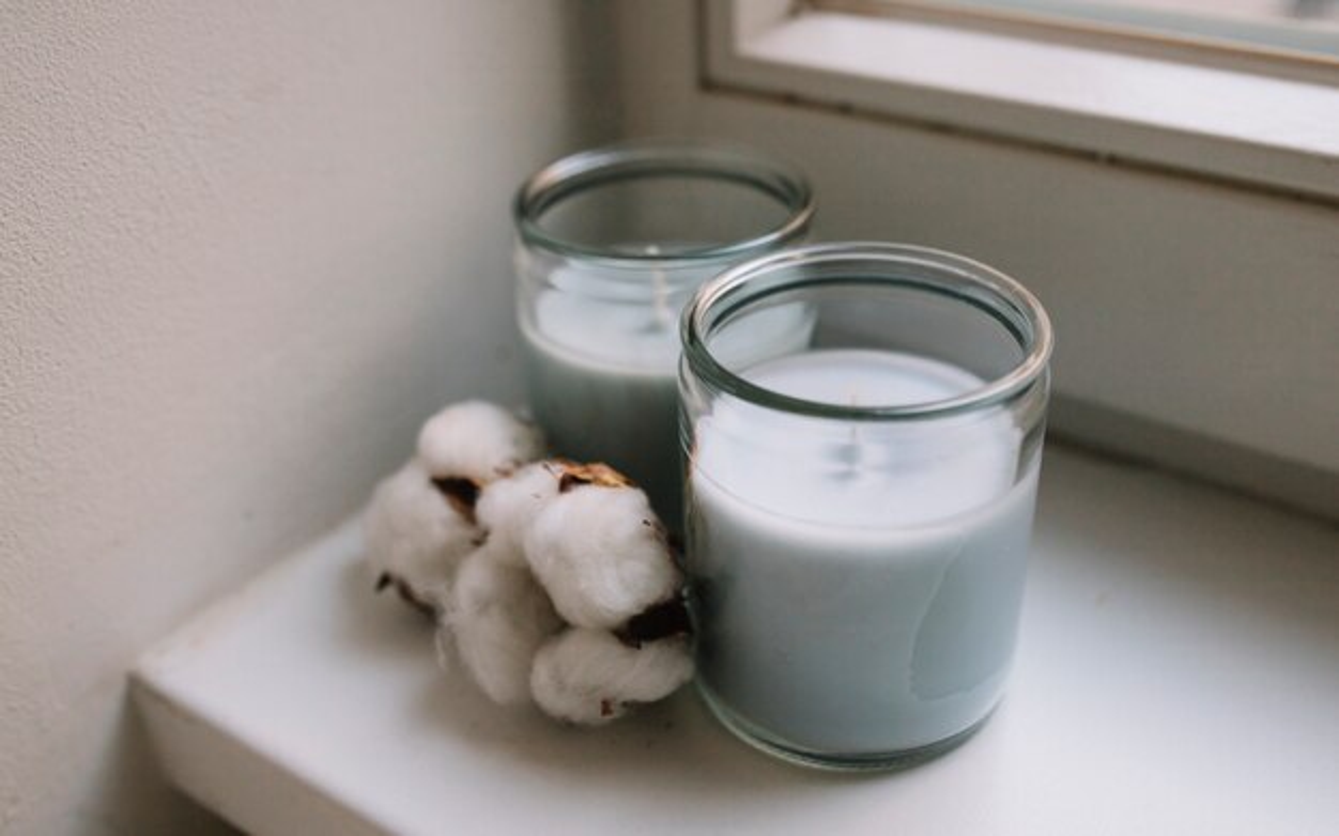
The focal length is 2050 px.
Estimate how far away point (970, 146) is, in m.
0.510
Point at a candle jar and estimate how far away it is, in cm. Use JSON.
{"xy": [860, 497], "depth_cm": 42.3}
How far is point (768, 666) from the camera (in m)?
0.442
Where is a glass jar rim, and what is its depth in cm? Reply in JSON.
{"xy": [873, 272], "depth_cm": 48.0}
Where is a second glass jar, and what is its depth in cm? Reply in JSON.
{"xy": [638, 291], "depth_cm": 49.0}
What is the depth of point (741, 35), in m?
0.540
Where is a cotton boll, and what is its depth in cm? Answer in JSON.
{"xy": [606, 674], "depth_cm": 44.4}
